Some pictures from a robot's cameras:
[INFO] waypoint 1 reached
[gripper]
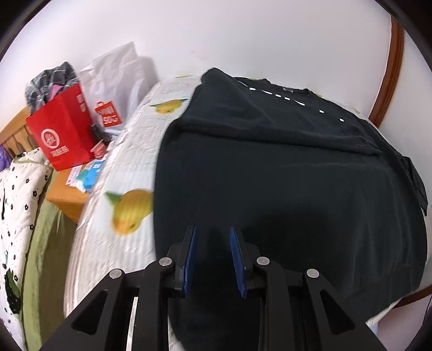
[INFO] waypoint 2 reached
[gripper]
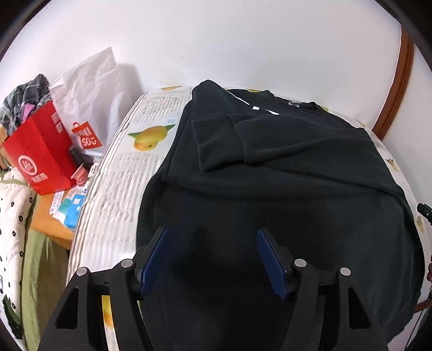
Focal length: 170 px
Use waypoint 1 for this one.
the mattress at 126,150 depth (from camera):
9.3 inches.
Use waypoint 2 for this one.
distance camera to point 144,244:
5.8 inches.
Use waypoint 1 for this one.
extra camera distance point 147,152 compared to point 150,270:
6.6 inches.
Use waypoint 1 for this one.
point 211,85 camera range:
13.5 inches.
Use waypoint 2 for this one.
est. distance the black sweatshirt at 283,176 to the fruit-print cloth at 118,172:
9.1 inches.
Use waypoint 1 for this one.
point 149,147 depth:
9.5 inches.
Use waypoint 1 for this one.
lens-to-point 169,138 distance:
9.1 inches.
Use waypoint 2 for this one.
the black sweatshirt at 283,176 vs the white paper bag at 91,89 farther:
The white paper bag.
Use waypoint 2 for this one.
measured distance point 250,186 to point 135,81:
17.5 inches.
